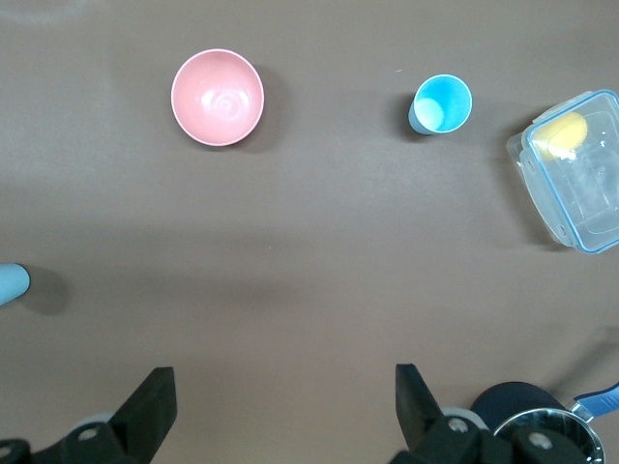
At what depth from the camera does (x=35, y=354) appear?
25.46 inches

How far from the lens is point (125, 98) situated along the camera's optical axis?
1.916 ft

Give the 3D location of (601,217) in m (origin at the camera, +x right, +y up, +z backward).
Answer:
(0.406, 0.023, -0.521)

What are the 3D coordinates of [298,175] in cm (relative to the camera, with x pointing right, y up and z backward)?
(-2.1, 9.1, -58.9)

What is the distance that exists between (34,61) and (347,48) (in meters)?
0.49

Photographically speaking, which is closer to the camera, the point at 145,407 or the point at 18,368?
the point at 145,407

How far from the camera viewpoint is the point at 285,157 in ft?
1.92

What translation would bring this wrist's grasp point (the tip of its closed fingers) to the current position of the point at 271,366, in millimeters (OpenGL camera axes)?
(-58, -166, -469)

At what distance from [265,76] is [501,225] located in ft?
1.42

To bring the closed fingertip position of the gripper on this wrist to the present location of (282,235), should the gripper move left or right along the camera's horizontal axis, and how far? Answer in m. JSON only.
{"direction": "left", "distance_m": 0.036}

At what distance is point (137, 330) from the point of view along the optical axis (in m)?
0.63

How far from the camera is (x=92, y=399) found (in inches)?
25.68

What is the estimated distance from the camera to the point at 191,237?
23.98 inches

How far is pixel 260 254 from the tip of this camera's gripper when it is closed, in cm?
45.1

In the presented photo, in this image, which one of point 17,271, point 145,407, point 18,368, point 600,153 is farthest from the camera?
point 18,368

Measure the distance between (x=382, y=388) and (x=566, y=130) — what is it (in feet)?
1.57

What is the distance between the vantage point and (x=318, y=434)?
2.123 ft

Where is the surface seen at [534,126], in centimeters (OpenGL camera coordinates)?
(30.1, 14.6, -50.2)

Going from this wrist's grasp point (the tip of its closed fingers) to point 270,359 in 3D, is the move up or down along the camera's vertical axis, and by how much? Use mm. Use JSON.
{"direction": "down", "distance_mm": 153}

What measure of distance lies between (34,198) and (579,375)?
948mm

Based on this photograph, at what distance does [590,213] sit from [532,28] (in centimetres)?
28.2

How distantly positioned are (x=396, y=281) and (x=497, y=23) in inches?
16.36

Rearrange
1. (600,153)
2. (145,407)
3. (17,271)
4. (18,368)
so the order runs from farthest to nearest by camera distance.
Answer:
1. (18,368)
2. (17,271)
3. (600,153)
4. (145,407)

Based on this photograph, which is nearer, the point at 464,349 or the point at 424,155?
the point at 424,155

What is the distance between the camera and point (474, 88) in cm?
56.1

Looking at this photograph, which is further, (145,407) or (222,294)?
(222,294)

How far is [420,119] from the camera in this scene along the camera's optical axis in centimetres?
52.0
